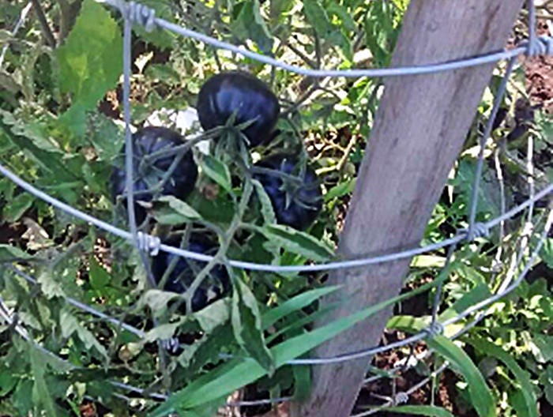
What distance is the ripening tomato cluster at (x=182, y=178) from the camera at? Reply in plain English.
Estimated at 0.992 m.
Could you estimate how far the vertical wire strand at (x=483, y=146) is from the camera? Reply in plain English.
It's 0.978 m away.
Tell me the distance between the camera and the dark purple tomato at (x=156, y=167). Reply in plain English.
The camera is 0.984 m from the dark purple tomato at (x=156, y=167).
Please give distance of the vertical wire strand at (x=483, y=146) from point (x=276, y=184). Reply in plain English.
That's roughly 0.159 m.
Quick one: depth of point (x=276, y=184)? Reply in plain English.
It's 1.040 m away.
